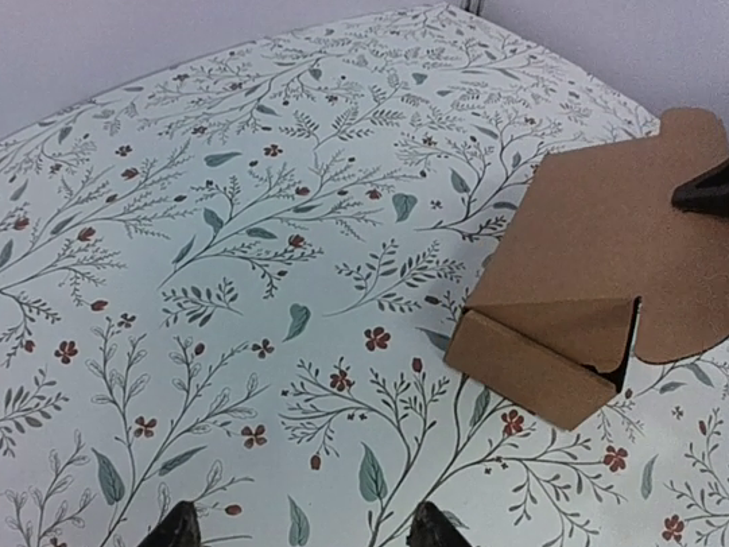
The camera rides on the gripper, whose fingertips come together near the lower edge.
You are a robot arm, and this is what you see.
Is the cardboard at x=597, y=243 positioned to the left or right of the gripper in this frame? Right
If the hand keeps moving straight where it points, how far until the fingertips are level with the cardboard? Approximately 0.127 m
Tell me the up/down offset of the cardboard relative to the end effector's line of sight in the wrist image. 0.025 m up
